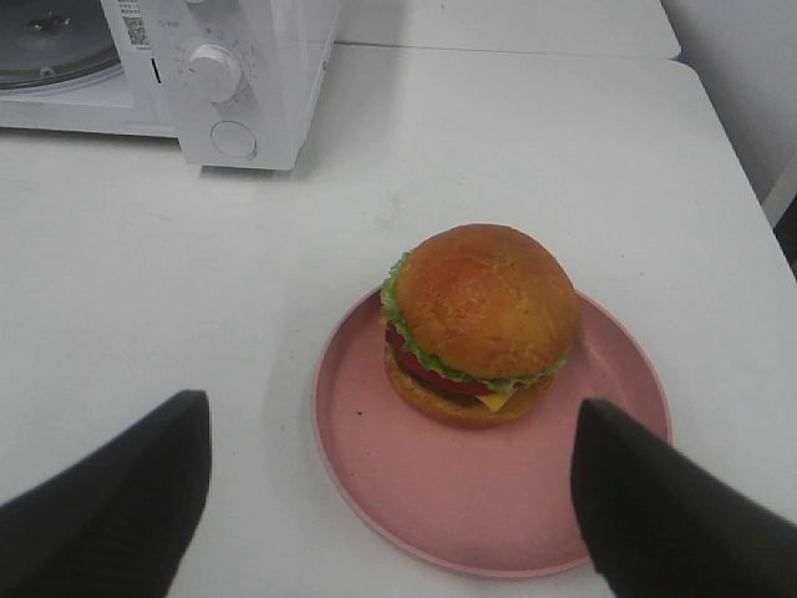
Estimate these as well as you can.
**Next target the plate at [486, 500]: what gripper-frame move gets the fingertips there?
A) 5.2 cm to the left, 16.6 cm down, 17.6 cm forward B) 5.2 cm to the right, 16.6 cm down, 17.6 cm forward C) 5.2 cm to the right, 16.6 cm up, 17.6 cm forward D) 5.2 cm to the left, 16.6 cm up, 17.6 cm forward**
B

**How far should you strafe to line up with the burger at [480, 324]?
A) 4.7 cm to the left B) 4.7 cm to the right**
B

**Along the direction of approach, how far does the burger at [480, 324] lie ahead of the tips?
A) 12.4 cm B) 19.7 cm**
B

